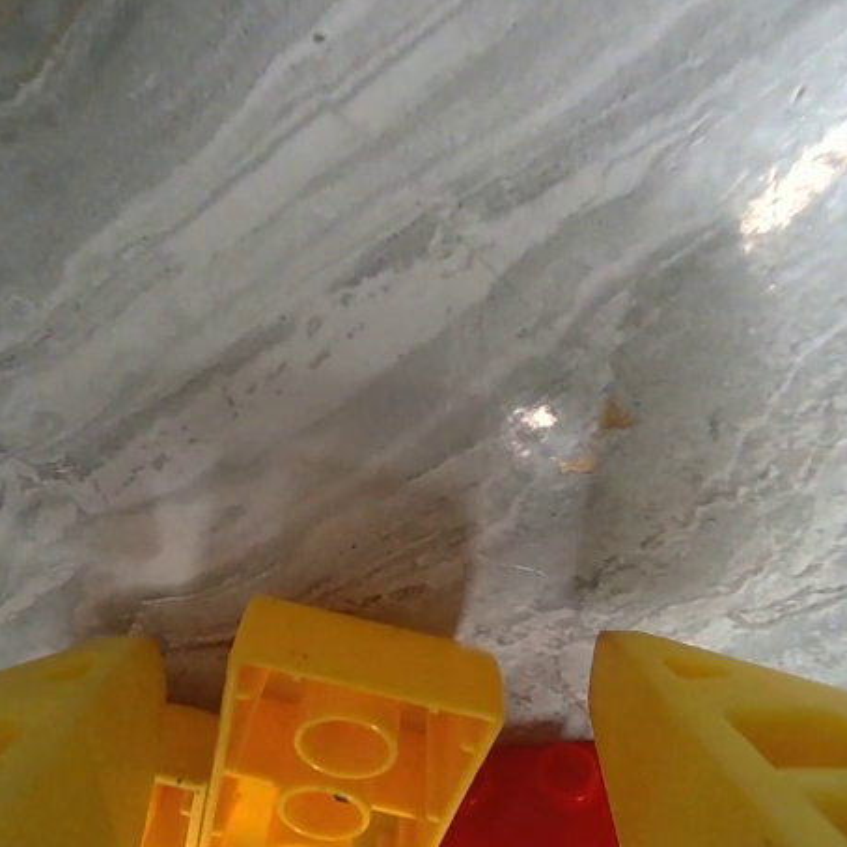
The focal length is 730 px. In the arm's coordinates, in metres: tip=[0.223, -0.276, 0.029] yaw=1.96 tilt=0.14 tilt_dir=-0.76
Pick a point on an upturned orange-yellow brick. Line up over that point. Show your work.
Upturned orange-yellow brick: at (355, 726)
Where the gripper would land: (373, 675)
Error right in the image ≈ -0.002 m
Error up in the image ≈ -0.005 m
Image right, in the arm's axes = (cos(yaw), sin(yaw)) = (cos(1.96), sin(1.96)) = (-0.379, 0.925)
Image up, in the arm's axes = (-sin(yaw), cos(yaw)) = (-0.925, -0.379)
Move = error right · image right + error up · image up = -0.002 · (-0.379, 0.925) + (-0.005) · (-0.925, -0.379) = (0.005, 0.000) m
Goal = tip + move = (0.223, -0.276) + (0.005, 0.000) = (0.228, -0.276) m
Length of the move = √(0.005² + 0.000²) = 0.005 m
Lined up already (within 0.02 m)? 0.005 < 0.02, so yes
